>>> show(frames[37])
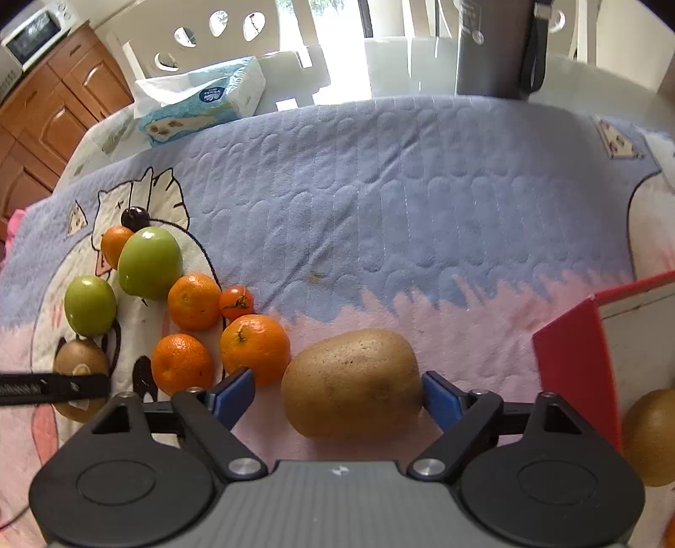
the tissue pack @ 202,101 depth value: 0.247 m
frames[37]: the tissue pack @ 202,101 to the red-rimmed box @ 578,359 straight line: 0.356 m
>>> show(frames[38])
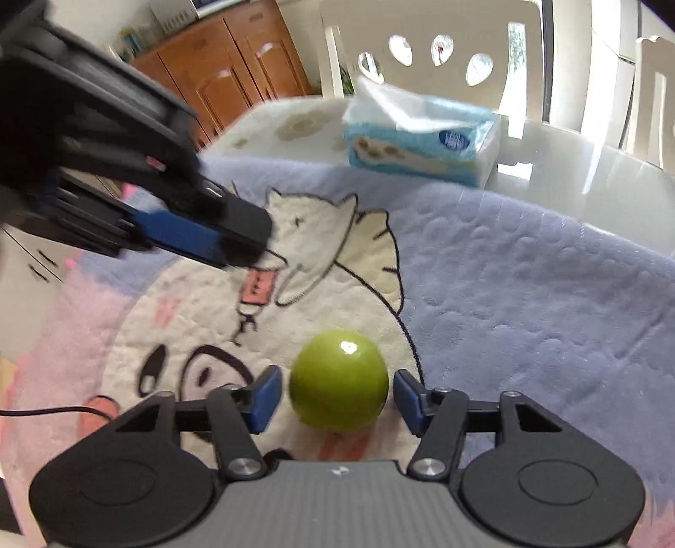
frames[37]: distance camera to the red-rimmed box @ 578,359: 0.105 m
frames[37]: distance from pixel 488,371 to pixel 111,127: 0.634 m
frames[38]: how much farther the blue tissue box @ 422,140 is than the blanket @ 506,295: 0.057 m
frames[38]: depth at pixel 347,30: 0.363 m
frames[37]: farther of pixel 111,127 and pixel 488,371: pixel 111,127
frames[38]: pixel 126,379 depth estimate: 0.213 m
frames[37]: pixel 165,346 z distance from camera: 0.164 m
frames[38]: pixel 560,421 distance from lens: 0.064 m
